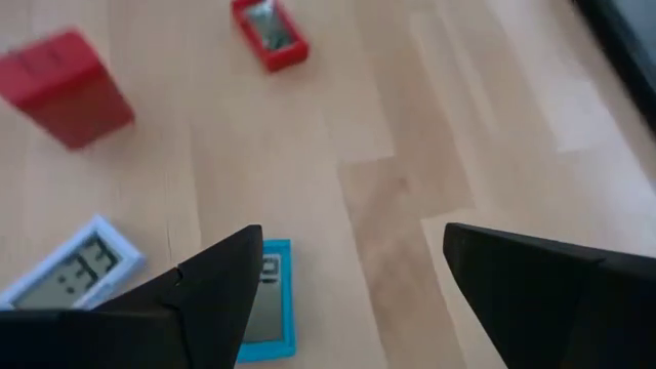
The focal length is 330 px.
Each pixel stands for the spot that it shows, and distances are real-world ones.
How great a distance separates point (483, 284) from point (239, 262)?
0.063m

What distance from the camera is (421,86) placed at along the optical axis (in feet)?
0.883

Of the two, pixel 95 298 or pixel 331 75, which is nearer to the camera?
pixel 95 298

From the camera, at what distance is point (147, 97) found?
22.6cm

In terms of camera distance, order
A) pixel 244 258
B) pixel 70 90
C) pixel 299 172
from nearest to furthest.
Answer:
pixel 244 258, pixel 70 90, pixel 299 172

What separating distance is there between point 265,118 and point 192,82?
0.192 ft

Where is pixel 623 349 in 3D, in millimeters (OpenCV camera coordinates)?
(46, 25, 51)

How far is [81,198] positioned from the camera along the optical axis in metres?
0.197

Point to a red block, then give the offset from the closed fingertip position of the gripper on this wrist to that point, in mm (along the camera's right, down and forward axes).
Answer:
[67,87], offset (-142, -67, 58)

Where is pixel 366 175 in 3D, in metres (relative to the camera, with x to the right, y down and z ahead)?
(0.028, -0.005, 0.233)

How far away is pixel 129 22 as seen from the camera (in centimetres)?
24.5

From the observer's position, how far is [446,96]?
27.0cm

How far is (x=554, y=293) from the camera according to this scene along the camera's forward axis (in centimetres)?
6.4

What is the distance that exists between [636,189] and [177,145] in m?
0.355

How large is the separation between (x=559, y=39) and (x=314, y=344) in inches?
13.78

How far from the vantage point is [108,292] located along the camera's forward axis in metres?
0.175

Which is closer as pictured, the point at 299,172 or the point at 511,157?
the point at 299,172

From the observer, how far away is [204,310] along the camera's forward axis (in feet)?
0.218
